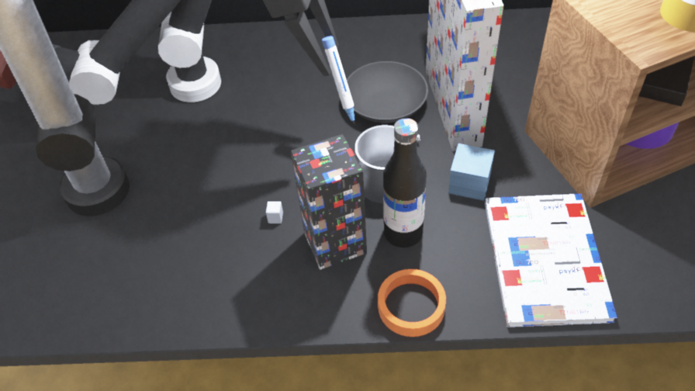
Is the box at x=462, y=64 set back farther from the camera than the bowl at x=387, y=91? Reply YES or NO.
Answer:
NO
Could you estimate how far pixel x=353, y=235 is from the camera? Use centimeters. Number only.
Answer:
100.8
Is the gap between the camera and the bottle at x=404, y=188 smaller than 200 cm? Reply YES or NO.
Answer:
YES
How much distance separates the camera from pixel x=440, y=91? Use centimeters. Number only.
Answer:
119.3
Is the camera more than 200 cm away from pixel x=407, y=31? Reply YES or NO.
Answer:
NO
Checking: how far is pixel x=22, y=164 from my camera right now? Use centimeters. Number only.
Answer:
120.4
